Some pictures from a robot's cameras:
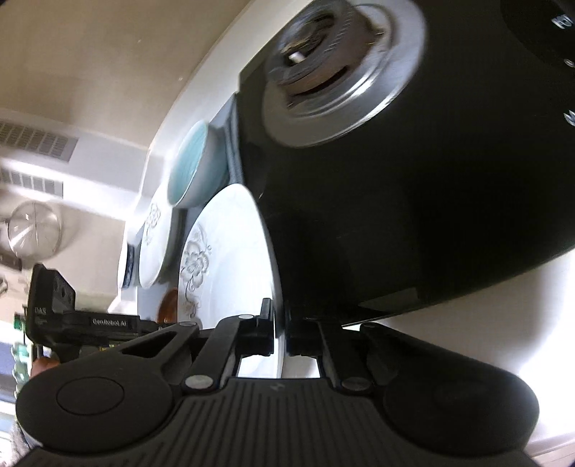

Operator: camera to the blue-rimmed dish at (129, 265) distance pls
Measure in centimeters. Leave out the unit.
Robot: 51.9
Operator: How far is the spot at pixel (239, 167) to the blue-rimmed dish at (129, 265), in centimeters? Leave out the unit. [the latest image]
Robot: 38.7
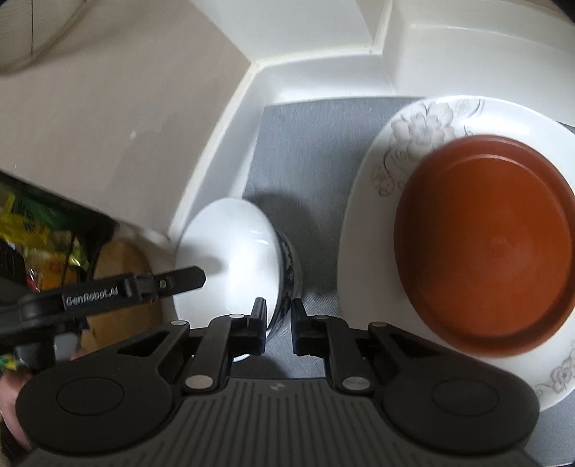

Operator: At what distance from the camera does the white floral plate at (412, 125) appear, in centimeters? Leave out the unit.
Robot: 16.9
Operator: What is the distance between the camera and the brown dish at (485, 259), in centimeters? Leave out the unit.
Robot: 13.8
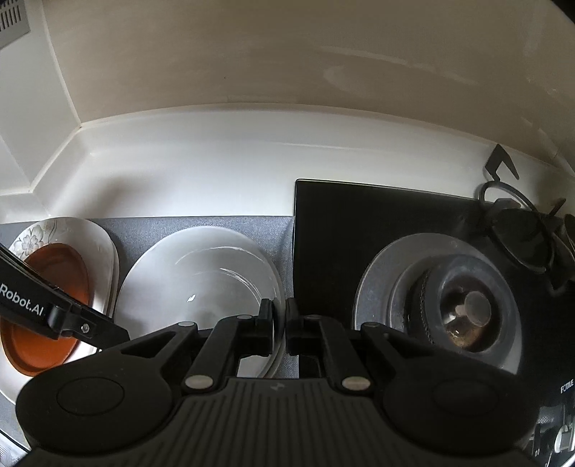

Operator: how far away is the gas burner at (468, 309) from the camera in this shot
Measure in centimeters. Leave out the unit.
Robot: 17.5
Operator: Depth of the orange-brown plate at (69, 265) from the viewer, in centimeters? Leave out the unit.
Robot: 22.1
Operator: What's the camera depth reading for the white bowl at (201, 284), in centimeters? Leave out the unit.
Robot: 18.2
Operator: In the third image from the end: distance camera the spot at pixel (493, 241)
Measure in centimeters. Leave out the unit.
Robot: 9.9
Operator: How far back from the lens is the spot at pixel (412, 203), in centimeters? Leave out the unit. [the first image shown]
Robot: 13.8
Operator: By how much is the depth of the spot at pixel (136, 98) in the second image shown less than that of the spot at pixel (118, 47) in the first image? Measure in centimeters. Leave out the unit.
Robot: 17.2
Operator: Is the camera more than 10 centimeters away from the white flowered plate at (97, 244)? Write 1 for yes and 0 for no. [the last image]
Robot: 1
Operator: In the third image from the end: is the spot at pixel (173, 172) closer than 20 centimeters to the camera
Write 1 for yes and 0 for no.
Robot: 0
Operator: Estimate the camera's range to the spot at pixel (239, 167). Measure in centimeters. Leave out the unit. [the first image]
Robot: 28.8
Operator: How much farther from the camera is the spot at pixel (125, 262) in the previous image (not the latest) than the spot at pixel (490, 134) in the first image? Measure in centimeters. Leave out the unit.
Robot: 26.3
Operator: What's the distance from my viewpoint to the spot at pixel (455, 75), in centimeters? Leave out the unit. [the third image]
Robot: 24.1
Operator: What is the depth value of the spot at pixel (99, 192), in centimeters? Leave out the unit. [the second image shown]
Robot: 18.2
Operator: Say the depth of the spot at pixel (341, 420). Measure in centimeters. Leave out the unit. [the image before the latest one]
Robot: 4.4
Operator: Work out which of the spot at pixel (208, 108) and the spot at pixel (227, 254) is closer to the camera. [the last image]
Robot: spot at pixel (227, 254)
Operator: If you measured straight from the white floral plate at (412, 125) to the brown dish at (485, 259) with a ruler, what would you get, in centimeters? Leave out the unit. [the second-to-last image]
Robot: 10.7
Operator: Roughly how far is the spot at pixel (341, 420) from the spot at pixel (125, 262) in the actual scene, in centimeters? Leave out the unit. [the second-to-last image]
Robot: 40.6
